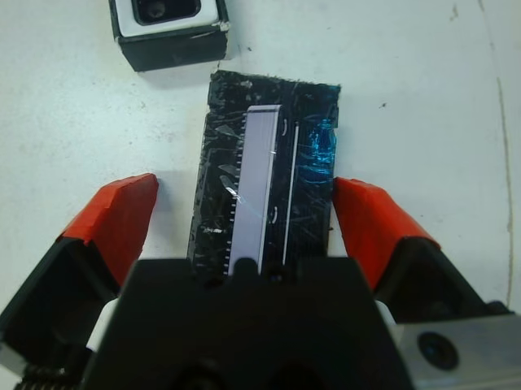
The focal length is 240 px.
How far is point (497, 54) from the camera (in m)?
0.14
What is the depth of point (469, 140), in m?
0.13
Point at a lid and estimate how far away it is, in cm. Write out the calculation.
Position in the image: (264, 188)
Edges: (200, 171), (331, 188)
Size in the image = sqrt((331 - 200)**2 + (188 - 171)**2) = 132 px
True size ~ 5.3 cm
Distance = focal length * true size / size in the image = 240 * 5.3 / 132 = 9.6 cm
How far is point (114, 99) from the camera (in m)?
0.12
